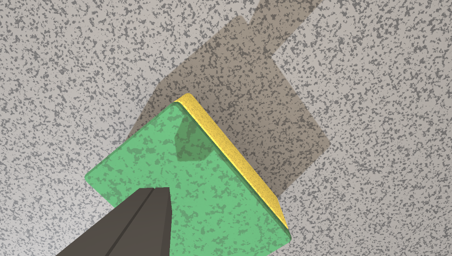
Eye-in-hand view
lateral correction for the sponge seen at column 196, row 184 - Right
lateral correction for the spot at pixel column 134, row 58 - Left
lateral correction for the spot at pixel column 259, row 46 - Right
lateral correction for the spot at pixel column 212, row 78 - Right
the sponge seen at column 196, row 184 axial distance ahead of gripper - 1.4 cm
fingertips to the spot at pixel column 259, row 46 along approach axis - 5.0 cm
